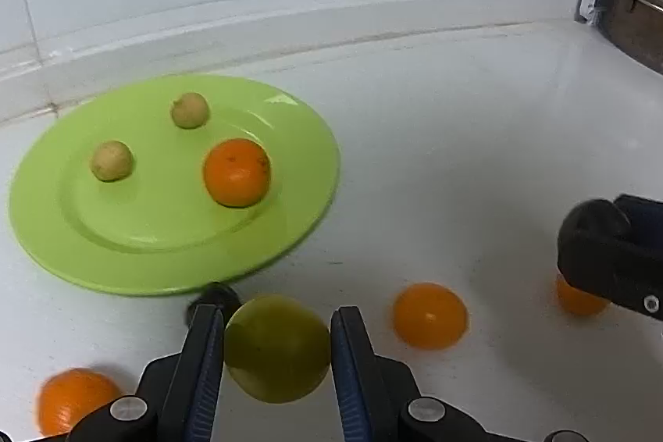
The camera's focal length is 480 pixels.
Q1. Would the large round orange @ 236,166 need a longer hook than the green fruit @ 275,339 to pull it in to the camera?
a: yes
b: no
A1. a

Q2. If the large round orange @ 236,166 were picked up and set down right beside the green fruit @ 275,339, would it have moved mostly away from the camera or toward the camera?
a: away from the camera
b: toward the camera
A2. b

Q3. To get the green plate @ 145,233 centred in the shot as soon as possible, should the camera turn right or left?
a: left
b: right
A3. a

